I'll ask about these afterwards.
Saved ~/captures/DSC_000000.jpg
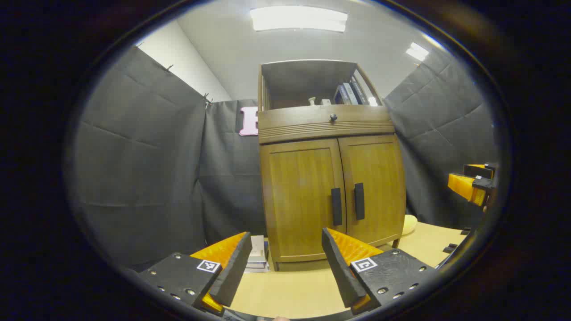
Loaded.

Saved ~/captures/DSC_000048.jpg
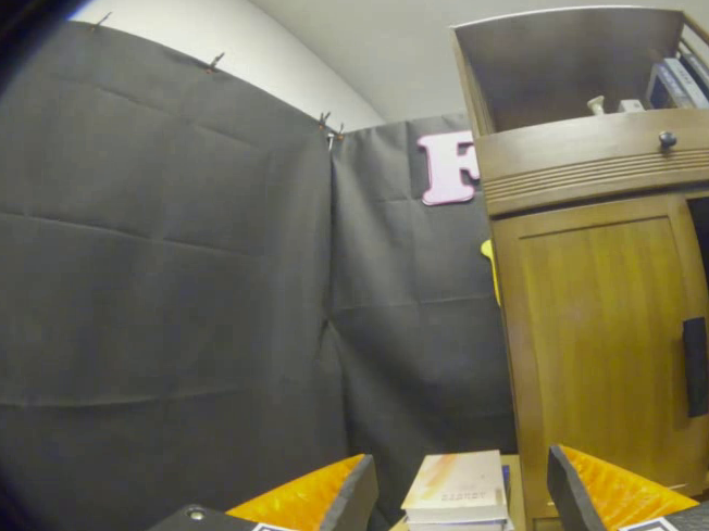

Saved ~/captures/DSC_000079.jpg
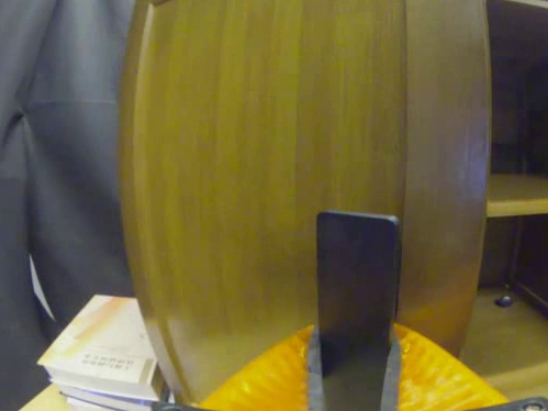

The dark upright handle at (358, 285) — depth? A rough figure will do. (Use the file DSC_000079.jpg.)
Roughly 12 cm from the viewpoint.
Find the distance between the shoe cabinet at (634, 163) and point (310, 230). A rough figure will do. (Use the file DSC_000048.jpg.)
My estimate is 96 cm.
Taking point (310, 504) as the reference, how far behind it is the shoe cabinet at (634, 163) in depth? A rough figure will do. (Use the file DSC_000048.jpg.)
Approximately 25 cm.
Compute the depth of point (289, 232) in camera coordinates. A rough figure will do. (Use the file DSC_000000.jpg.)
The camera is 46 cm from point (289, 232).
